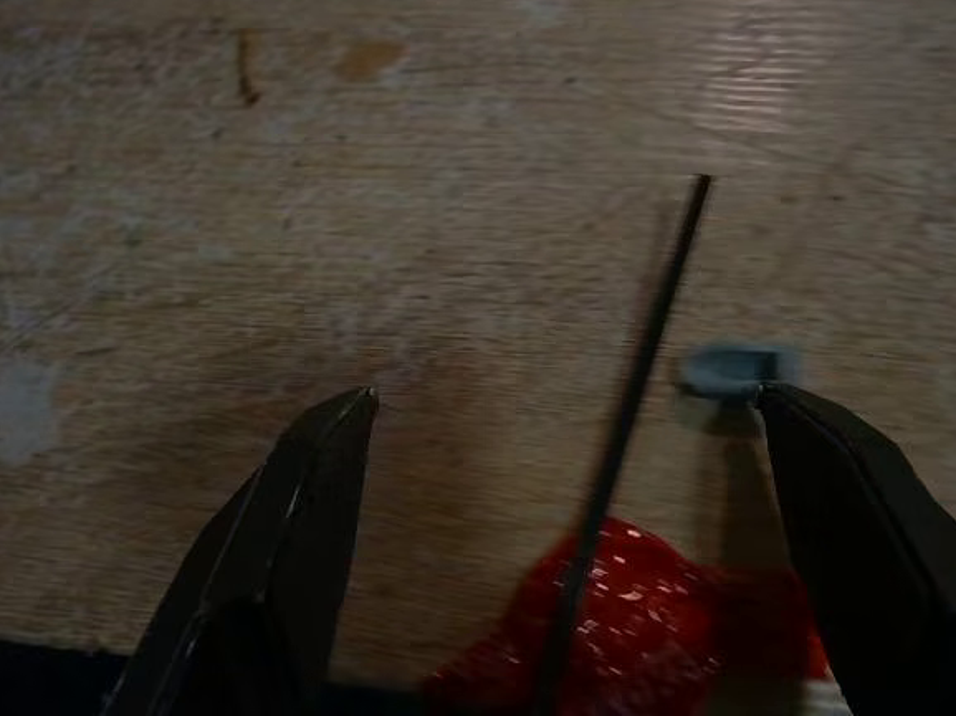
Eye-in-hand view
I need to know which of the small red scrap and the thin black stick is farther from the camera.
the thin black stick
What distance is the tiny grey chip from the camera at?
approximately 0.117 meters
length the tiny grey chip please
approximately 0.019 meters
